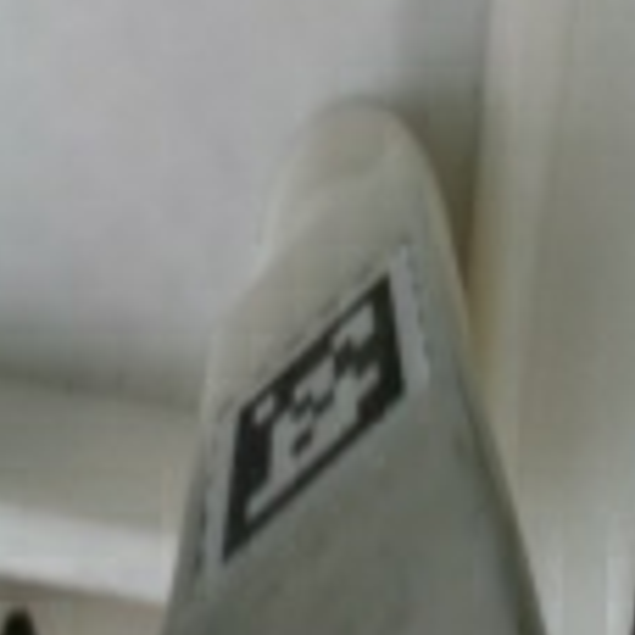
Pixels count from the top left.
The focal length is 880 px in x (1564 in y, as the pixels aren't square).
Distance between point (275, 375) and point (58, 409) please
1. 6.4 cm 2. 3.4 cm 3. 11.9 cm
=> 1.
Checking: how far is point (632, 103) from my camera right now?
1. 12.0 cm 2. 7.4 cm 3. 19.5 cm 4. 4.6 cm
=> 1.
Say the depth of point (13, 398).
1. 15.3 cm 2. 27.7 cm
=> 1.
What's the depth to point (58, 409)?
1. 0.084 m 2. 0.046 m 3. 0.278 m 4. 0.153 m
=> 4.
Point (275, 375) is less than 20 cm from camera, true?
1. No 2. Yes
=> 2.
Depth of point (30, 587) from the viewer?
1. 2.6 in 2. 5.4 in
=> 2.
